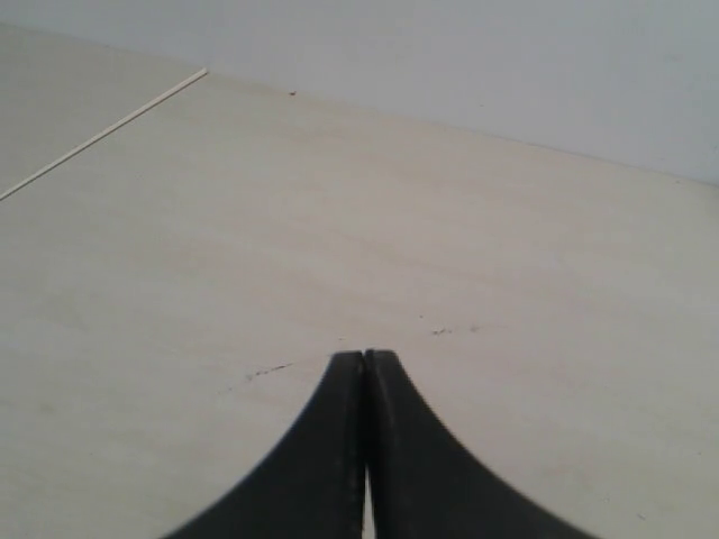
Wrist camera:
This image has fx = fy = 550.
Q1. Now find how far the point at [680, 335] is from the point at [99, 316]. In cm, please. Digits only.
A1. 36.6

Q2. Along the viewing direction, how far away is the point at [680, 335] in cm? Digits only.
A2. 37.0

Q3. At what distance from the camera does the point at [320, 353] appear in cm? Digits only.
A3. 31.8

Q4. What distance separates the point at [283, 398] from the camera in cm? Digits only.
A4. 29.0

